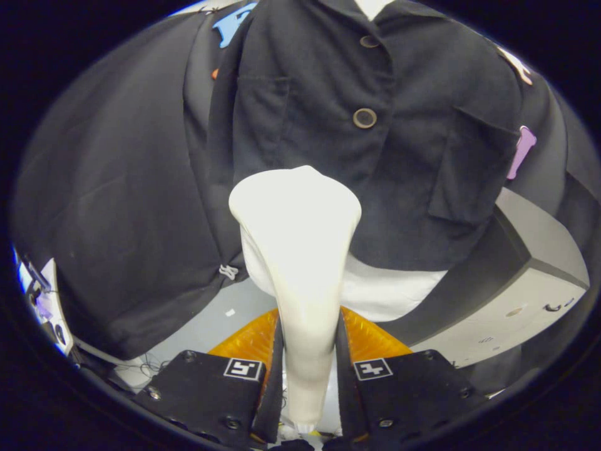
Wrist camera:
Roughly how much farther back than the patch pocket @ (x=465, y=169) is the white mannequin torso @ (x=395, y=294)?
A: 2 inches B: 5 inches C: 8 inches
B: 5 inches
Work out how far the light floor @ (x=220, y=319) is from the camera's viewpoint.
A: 20 inches B: 164 inches C: 82 inches D: 41 inches
D: 41 inches
How far away from the viewer does the dark buttoned jacket @ (x=345, y=126) sit?
A: 13 inches B: 7 inches
B: 7 inches
